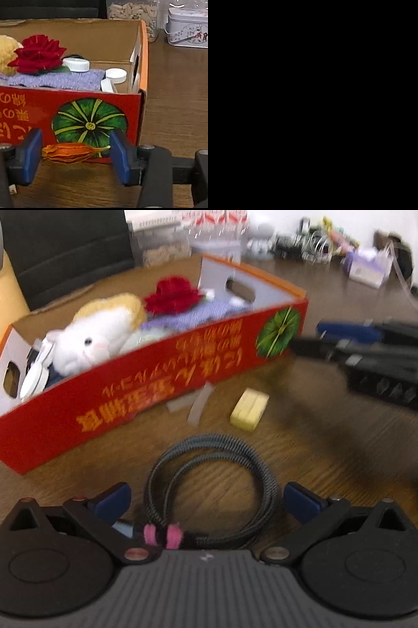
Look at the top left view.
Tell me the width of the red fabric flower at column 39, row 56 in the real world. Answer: ~2 in
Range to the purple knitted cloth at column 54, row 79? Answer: ~10 in
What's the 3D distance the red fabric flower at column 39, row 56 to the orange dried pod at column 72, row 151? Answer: ~5 in
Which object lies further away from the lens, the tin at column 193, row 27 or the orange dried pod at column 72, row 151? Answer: the tin
